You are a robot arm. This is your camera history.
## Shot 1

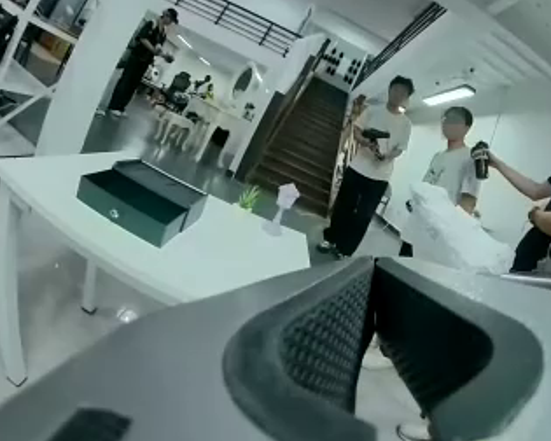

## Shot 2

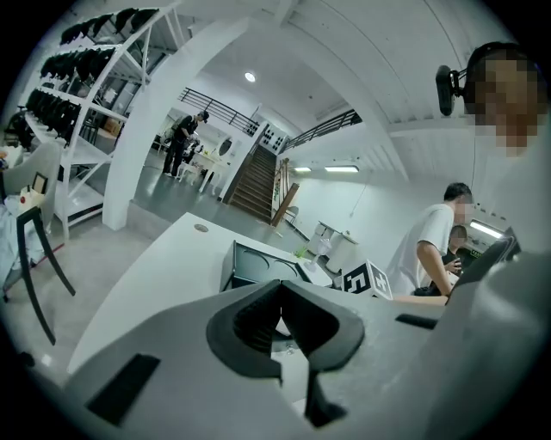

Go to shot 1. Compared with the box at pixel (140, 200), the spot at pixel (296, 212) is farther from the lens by 2.63 m.
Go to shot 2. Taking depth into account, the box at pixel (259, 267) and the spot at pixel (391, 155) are 2.87 m apart.
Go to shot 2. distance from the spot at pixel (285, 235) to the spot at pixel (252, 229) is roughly 1.05 m
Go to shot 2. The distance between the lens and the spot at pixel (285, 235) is 3.18 m.
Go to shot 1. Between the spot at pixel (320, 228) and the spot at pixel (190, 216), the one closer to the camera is the spot at pixel (190, 216).
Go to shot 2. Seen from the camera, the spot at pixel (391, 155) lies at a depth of 1.78 m.
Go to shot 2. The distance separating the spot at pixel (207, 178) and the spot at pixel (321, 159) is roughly 3.37 m.
